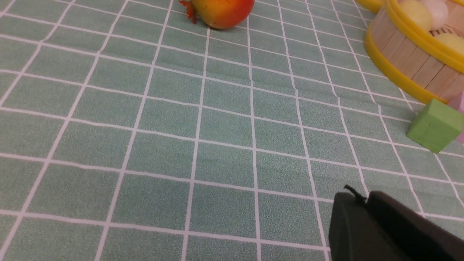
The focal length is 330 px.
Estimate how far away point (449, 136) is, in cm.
31.0
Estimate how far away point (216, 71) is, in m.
0.33
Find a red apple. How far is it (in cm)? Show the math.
Pixel: (221, 13)
Endpoints: (186, 14), (249, 14)
Size in the image = 249 - 186 = 63 px
True size ≈ 7.0 cm
Depth = focal length × true size / size in the image = 330 × 7.0 / 63 = 36.7 cm
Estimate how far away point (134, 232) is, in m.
0.20
